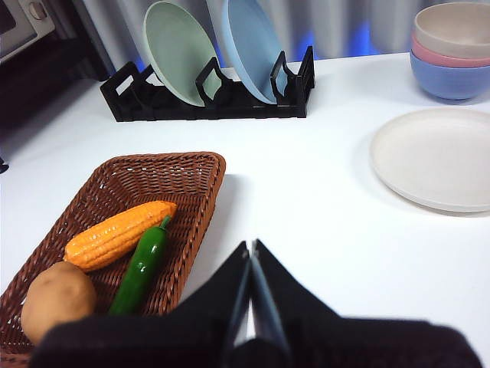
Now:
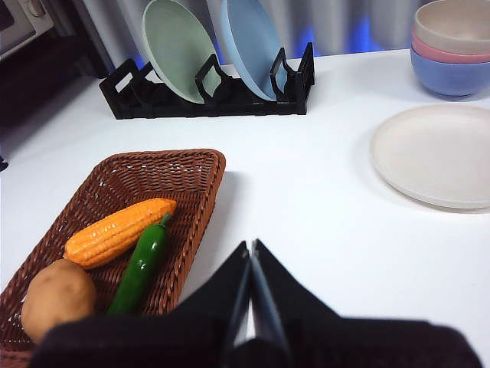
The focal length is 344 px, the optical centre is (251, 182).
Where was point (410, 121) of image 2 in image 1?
[410, 125]
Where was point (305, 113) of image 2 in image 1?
[305, 116]
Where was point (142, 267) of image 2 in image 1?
[141, 269]
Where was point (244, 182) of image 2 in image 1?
[244, 184]
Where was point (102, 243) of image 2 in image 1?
[103, 245]
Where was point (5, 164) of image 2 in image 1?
[6, 166]
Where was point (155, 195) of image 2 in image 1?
[155, 197]
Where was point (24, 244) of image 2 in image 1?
[24, 246]
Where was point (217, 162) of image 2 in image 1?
[218, 165]
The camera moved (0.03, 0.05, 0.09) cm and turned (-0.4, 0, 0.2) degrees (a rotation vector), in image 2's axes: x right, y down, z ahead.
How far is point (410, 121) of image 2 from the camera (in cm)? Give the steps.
Same point in image 1: (410, 125)
Lens distortion: small
Corrected for the turn = (410, 125) rotated by (0.4, 0, -0.2) degrees = (410, 122)
Parallax in y = 122 − 121 = 1 px, too small to triangulate
Estimated depth ≈ 50.3 cm
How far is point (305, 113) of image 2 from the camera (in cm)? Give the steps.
Same point in image 1: (305, 116)
Lens distortion: small
Corrected for the turn = (305, 116) rotated by (0.4, 0, -0.2) degrees = (305, 113)
Parallax in x = 305 − 305 = 0 px, too small to triangulate
Estimated depth ≈ 60.0 cm
